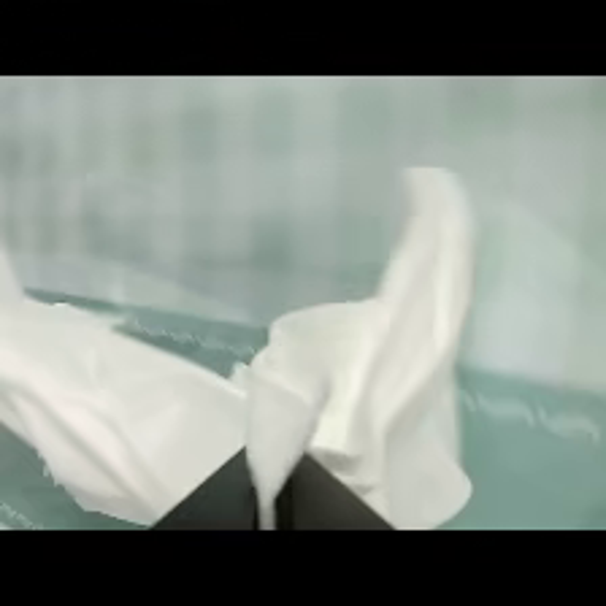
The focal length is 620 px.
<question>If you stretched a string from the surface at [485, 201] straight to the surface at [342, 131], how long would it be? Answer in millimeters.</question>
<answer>109 mm</answer>
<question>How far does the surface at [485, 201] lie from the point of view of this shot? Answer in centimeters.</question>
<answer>35.9 cm</answer>
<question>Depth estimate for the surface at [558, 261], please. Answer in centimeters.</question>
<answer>34.0 cm</answer>
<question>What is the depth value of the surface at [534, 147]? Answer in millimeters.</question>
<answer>335 mm</answer>
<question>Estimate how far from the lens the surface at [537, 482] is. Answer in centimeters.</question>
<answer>35.4 cm</answer>
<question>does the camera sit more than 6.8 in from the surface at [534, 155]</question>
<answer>yes</answer>
